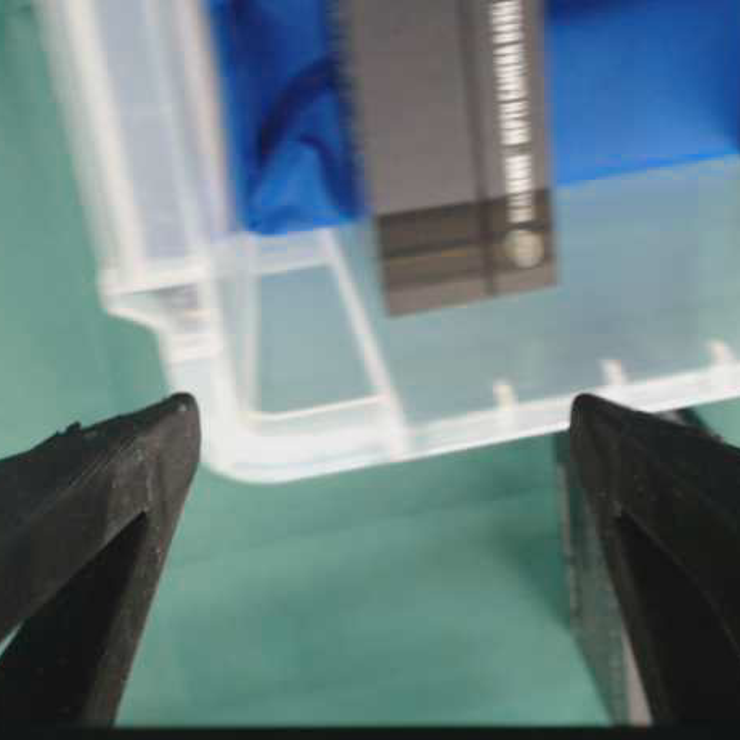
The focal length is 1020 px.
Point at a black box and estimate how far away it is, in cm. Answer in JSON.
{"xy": [442, 73], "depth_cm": 27.9}
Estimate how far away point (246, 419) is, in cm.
26.4
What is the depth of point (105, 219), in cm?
23.7
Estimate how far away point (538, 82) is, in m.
0.283
